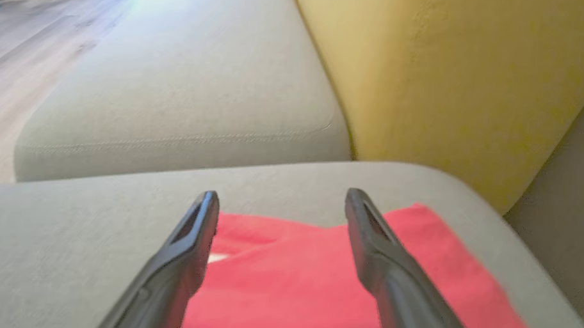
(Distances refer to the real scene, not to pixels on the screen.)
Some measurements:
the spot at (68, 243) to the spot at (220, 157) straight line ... 24.6 cm
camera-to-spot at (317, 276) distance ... 19.6 cm
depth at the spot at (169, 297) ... 6.9 cm
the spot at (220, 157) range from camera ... 48.1 cm
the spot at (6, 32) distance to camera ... 198.3 cm
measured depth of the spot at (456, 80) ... 40.9 cm
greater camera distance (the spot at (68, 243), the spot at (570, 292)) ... the spot at (570, 292)
